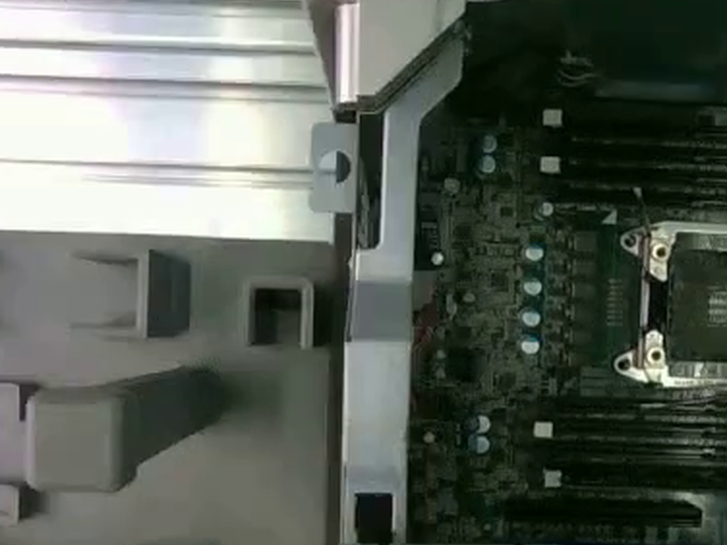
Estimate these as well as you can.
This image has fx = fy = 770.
<question>Between the motherboard socket at (724, 302) and the grey plastic tray at (58, 457), which is nearer the lens?</question>
<answer>the grey plastic tray</answer>
<question>Please tell me whether pixel (499, 29) or the case wall at (378, 265) is farther from the camera.</question>
<answer>Pixel (499, 29), it's more distant.</answer>
<question>Give me the range from the camera to pixel (41, 66).</question>
<answer>It's 0.378 metres away.</answer>
<question>Could you work out the distance between the motherboard socket at (724, 302) and pixel (12, 167)?</question>
<answer>approx 0.337 metres</answer>
<question>Checking: how far is pixel (12, 167) from my camera right now?</question>
<answer>The camera is 0.375 metres from pixel (12, 167).</answer>
<question>How far is pixel (29, 391) from where the picture was taken?</question>
<answer>The camera is 0.357 metres from pixel (29, 391).</answer>
<question>What depth would a depth sensor at the camera report for pixel (82, 172)?</question>
<answer>About 0.373 metres.</answer>
<question>Depth reading at pixel (575, 80)?</question>
<answer>Depth: 0.333 metres.</answer>
